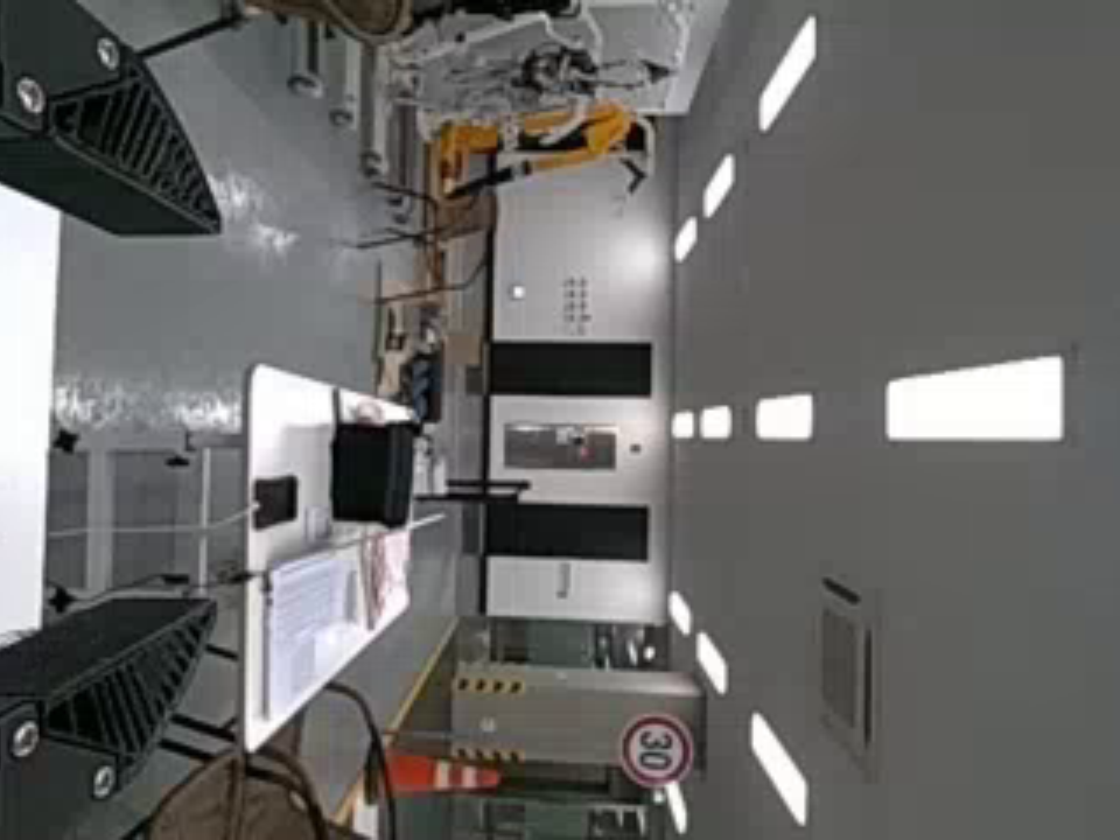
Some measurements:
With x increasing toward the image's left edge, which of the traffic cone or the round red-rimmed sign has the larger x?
the traffic cone
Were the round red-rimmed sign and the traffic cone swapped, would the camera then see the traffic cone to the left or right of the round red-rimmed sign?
right
